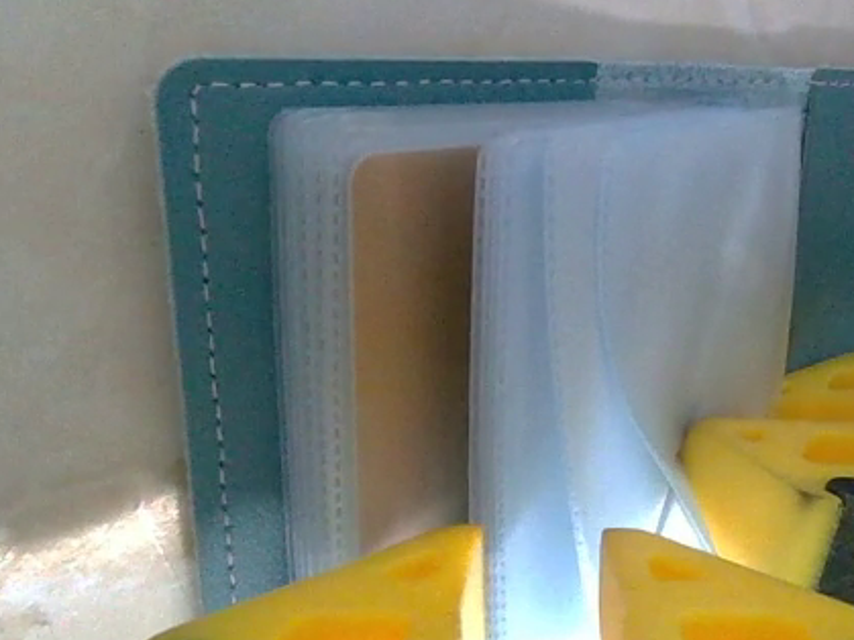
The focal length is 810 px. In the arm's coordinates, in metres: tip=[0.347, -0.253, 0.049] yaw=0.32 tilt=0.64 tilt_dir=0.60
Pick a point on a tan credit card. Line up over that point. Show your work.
Tan credit card: at (408, 349)
Where the gripper would land: (493, 521)
Gap right in the picture ≈ -0.008 m
Gap up in the picture ≈ 0.024 m
Picture right, in the arm's axes = (cos(yaw), sin(yaw)) = (cos(0.32), sin(0.32)) = (0.949, 0.315)
Picture up, in the arm's axes = (-sin(yaw), cos(yaw)) = (-0.315, 0.949)
Move = gap right × picture right + gap up × picture up = -0.008 × (0.949, 0.315) + 0.024 × (-0.315, 0.949) = (-0.015, 0.020) m
Target = tip + move = (0.347, -0.253) + (-0.015, 0.020) = (0.332, -0.233) m
Length of the move = √((-0.015)² + 0.020²) = 0.025 m
Lined up to begin with (within 0.02 m)? 0.025 ≥ 0.02, so no
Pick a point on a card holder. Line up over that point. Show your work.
Card holder: at (225, 308)
Where the gripper would land: (493, 521)
Gap right in the picture ≈ -0.025 m
Gap up in the picture ≈ 0.028 m
Picture right, in the arm's axes = (cos(yaw), sin(yaw)) = (cos(0.32), sin(0.32)) = (0.949, 0.315)
Picture up, in the arm's axes = (-sin(yaw), cos(yaw)) = (-0.315, 0.949)
Move = gap right × picture right + gap up × picture up = -0.025 × (0.949, 0.315) + 0.028 × (-0.315, 0.949) = (-0.033, 0.019) m
Target = tip + move = (0.347, -0.253) + (-0.033, 0.019) = (0.314, -0.234) m
Length of the move = √((-0.033)² + 0.019²) = 0.038 m
Lined up to begin with (within 0.02 m)? 0.038 ≥ 0.02, so no
